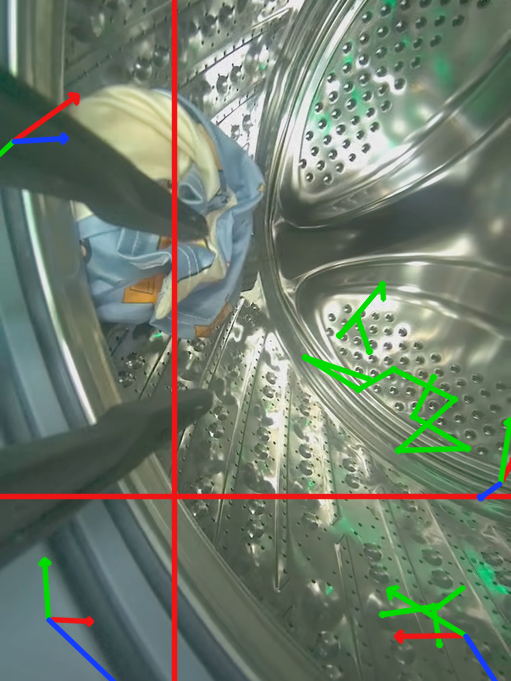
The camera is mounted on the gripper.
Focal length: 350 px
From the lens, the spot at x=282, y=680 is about 10.9 centimeters away.
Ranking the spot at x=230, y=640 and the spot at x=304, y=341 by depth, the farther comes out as the spot at x=304, y=341.
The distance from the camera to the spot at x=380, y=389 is 33.2 centimeters.
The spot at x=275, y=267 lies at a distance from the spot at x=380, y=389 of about 15.9 centimeters.
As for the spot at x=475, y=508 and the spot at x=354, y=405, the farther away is the spot at x=354, y=405.
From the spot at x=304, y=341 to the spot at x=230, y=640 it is 26.7 centimeters.
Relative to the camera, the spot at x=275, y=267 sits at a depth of 36.3 centimeters.
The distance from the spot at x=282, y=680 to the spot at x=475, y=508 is 22.6 centimeters.
